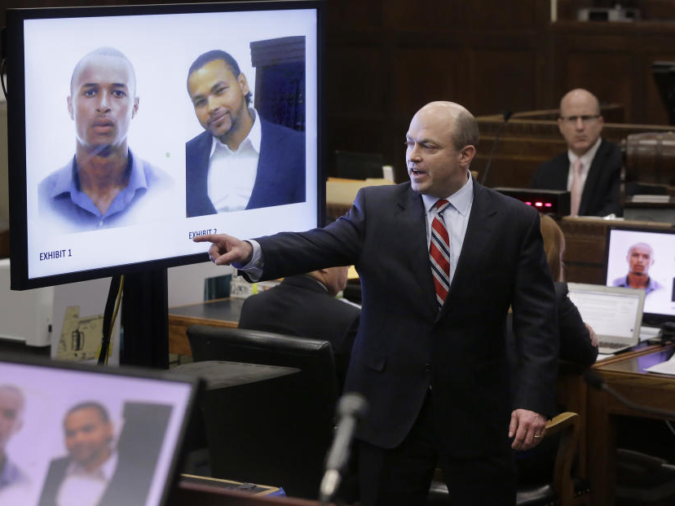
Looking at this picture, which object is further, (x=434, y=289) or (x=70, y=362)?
(x=434, y=289)

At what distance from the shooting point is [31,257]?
4287 millimetres

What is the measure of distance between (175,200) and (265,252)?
0.26 metres

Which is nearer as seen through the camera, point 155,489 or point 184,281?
point 155,489

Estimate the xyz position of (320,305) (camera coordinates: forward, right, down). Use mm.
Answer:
(6437, -48, 151)

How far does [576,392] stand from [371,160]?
2.92 meters

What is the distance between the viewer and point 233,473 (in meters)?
6.15

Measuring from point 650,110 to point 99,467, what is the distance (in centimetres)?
1581

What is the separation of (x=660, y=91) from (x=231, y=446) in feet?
29.9

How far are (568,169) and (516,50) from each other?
7.14 meters

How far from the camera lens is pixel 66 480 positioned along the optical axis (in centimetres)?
247

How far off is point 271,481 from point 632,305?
1.87 m

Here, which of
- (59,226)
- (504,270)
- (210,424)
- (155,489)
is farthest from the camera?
(210,424)

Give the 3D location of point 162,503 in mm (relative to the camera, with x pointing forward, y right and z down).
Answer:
(2372, -186, 266)

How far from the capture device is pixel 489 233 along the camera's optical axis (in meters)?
5.17

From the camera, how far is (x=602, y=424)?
7050 mm

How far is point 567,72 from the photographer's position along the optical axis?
1823cm

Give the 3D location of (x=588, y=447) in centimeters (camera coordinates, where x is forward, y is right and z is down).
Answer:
(709, 80, 62)

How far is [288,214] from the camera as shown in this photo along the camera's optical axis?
5421 millimetres

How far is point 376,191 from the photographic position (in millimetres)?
5399

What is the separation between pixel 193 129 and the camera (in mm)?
4882

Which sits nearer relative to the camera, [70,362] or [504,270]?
[70,362]

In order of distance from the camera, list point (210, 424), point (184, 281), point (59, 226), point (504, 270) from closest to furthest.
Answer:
point (59, 226), point (504, 270), point (210, 424), point (184, 281)
